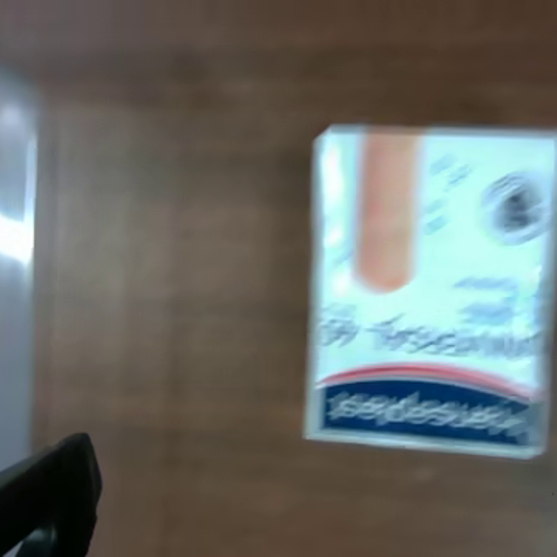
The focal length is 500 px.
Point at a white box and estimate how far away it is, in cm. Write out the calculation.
Location: (433, 287)
Opposite edges: (429, 449), (444, 128)
Apparent size = sqrt((444 - 429)**2 + (449 - 128)**2) = 321 px
True size ~ 10.8 cm
Distance from the camera = focal length * true size / apparent size = 500 * 10.8 / 321 = 16.8 cm
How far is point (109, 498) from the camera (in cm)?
22.4
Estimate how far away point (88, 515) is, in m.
0.091
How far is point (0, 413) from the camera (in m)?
0.229
